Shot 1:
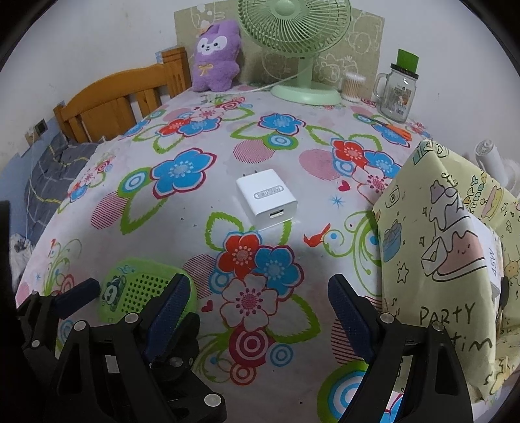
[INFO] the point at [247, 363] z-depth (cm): 10.9
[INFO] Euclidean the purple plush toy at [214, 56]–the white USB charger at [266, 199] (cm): 45.9
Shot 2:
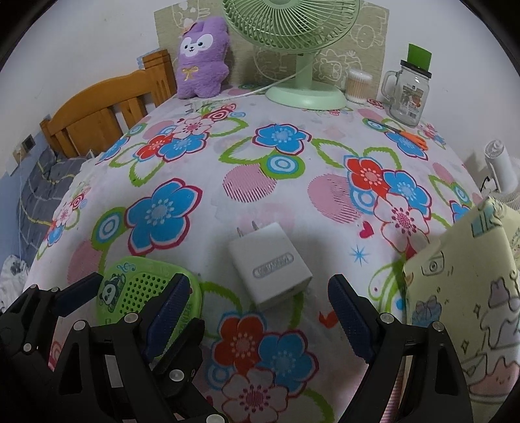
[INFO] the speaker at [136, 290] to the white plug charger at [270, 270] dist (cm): 9.9
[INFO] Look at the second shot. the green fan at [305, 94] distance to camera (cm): 31.3
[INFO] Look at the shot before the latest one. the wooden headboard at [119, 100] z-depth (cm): 54.4
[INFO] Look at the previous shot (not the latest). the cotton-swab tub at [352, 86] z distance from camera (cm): 37.4
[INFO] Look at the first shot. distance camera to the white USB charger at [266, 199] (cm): 16.3
